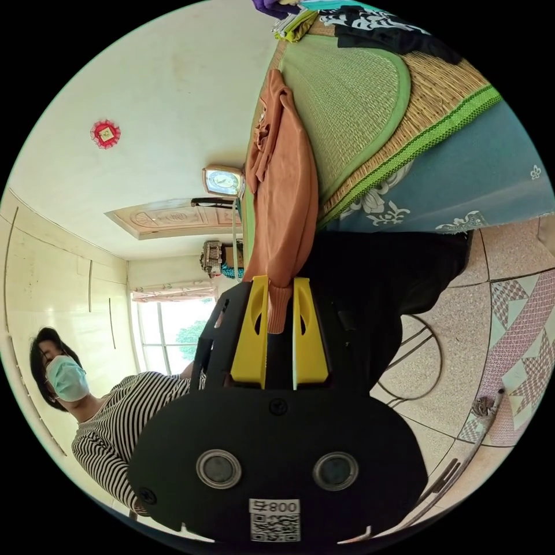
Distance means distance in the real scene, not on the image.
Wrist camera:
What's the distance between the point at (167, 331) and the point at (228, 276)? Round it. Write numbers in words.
six feet

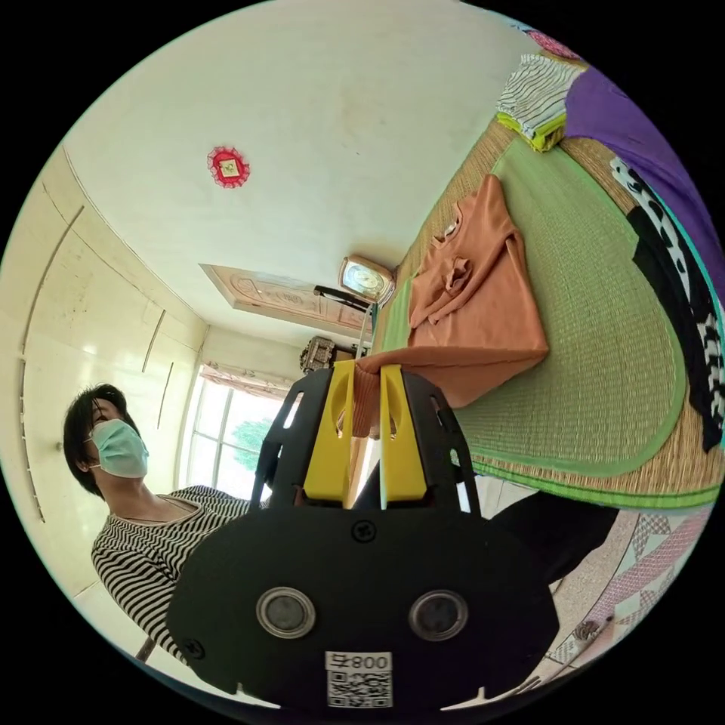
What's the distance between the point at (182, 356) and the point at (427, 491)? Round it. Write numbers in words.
thirteen feet

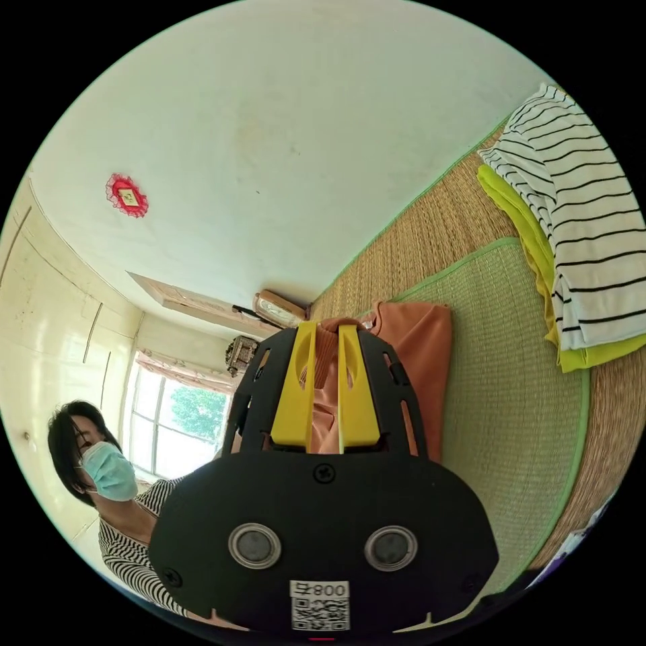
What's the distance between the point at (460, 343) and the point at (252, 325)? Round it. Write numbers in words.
eight feet

